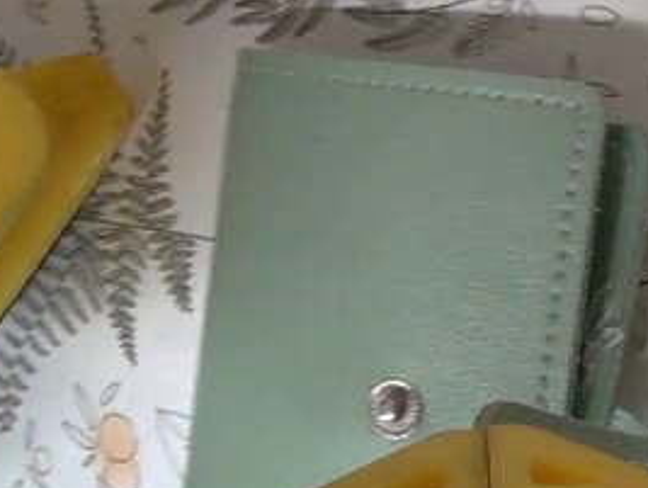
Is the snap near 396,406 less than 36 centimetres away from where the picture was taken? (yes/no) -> Yes.
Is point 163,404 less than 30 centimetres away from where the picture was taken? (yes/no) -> Yes.
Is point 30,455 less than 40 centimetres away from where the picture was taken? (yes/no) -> Yes.
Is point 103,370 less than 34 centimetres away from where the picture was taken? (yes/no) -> Yes.
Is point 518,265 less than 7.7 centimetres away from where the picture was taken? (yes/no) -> No.
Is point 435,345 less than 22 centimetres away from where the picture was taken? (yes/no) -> Yes.
